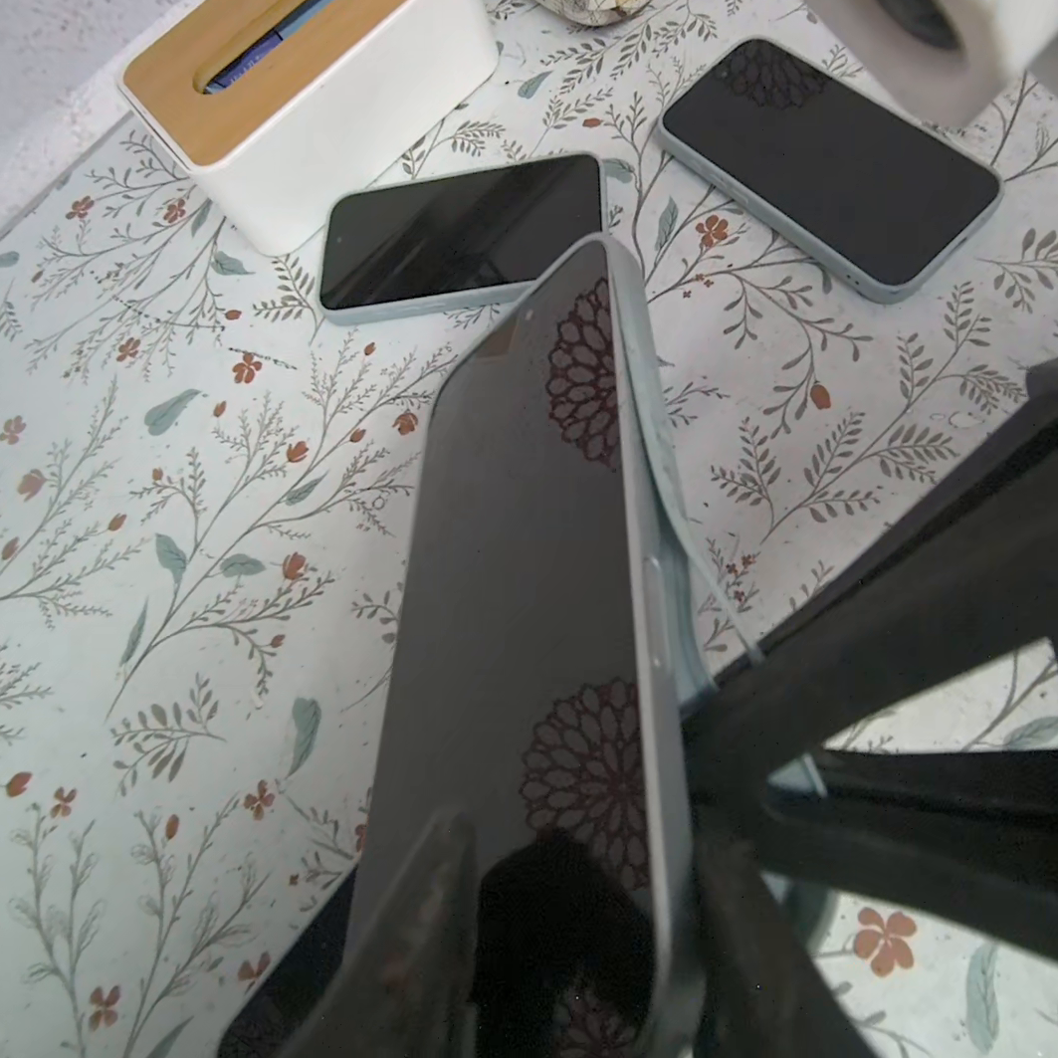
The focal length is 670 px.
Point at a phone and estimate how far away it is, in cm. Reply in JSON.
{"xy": [861, 188], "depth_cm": 29.8}
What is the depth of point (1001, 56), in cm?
7.1
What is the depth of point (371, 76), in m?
0.343
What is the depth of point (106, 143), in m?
0.438
